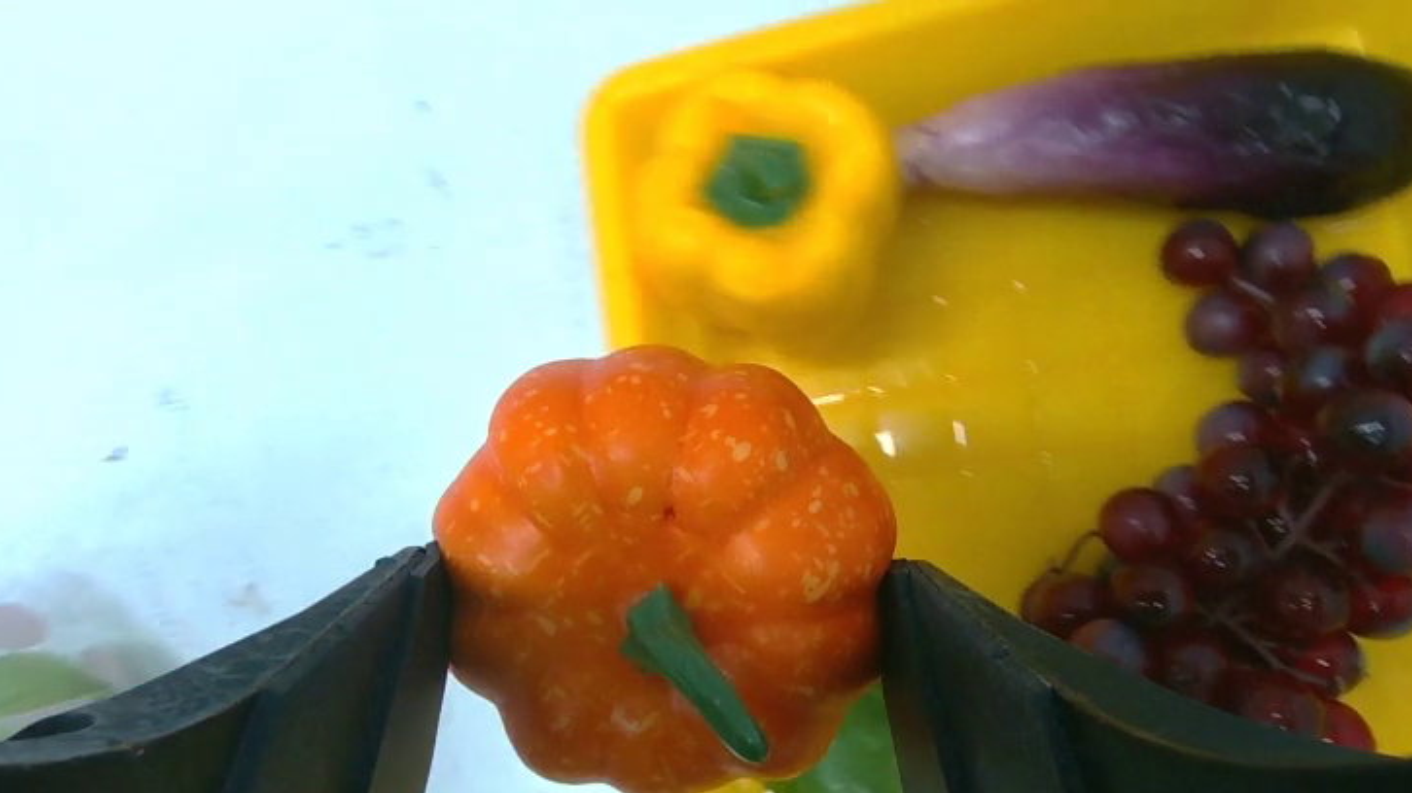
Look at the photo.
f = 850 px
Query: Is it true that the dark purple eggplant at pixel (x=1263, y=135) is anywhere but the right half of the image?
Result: no
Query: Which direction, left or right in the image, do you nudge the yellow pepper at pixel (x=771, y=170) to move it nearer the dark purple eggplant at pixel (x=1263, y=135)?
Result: right
